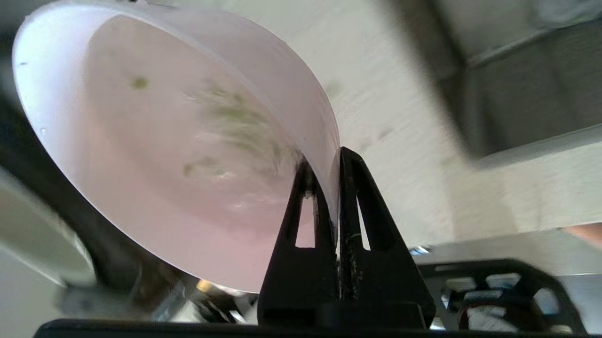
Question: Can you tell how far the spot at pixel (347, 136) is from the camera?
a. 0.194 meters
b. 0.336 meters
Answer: b

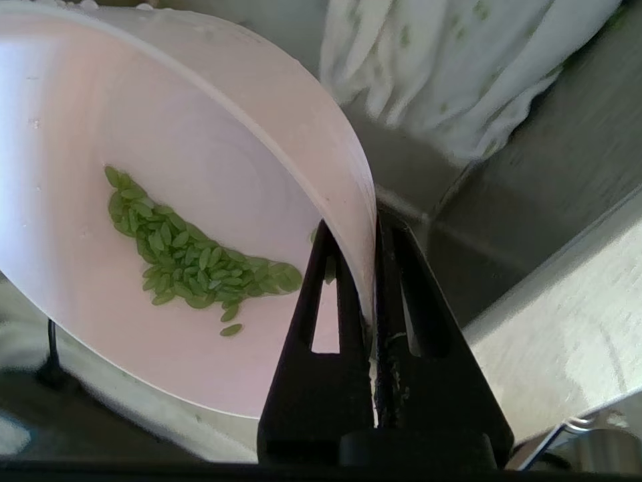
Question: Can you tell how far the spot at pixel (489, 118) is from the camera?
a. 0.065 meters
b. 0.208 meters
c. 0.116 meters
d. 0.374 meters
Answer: d

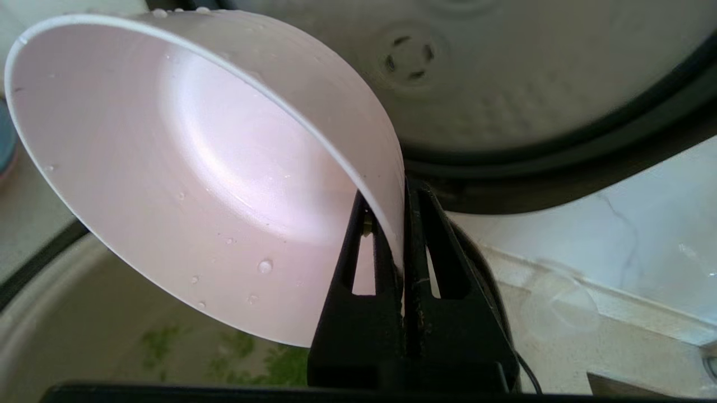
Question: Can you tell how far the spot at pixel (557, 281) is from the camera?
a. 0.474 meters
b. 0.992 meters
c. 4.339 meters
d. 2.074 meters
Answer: a

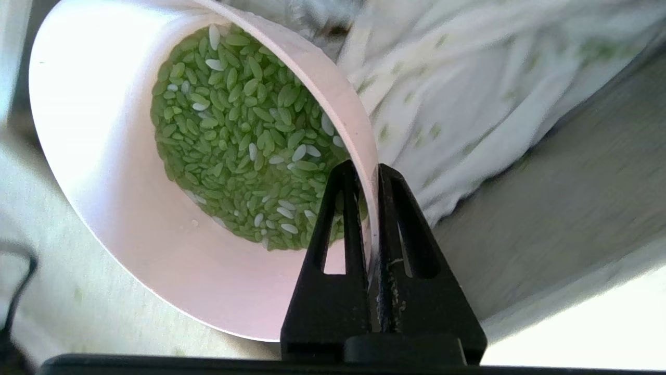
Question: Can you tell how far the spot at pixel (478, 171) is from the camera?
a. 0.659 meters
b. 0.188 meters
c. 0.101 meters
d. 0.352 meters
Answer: d

